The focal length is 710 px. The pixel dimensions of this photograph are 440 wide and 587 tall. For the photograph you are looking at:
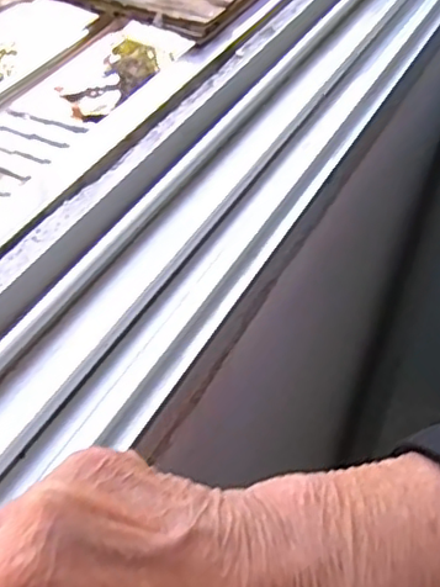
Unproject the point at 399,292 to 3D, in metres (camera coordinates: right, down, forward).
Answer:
(0.206, -0.001, 0.825)

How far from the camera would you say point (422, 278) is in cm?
79.8

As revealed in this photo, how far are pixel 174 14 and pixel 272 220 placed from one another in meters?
0.231

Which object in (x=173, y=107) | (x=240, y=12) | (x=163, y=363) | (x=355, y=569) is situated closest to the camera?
(x=355, y=569)

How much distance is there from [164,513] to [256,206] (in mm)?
215

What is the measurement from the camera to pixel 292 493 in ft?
0.641

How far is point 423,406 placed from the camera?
908 millimetres

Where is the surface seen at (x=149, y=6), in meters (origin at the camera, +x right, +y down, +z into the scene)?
(-0.051, -0.209, 0.511)

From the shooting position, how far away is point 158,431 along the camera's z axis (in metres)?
0.288

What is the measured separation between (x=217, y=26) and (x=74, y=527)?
42.7cm

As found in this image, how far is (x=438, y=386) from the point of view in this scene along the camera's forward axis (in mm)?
865

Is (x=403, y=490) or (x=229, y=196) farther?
(x=229, y=196)

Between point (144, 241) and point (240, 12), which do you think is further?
point (240, 12)

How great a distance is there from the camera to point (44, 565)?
15.5 centimetres

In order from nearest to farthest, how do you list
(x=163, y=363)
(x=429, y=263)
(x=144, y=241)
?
(x=163, y=363) → (x=144, y=241) → (x=429, y=263)

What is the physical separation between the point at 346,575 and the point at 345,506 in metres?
0.019

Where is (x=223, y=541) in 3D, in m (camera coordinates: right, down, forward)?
(0.001, 0.060, 0.175)

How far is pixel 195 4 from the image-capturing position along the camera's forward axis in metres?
0.515

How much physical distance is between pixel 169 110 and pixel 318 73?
10.2 cm

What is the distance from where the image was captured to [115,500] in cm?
17.2

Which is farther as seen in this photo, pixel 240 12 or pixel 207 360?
pixel 240 12

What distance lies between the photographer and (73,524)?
0.162 metres

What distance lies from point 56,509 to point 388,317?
2.339 ft
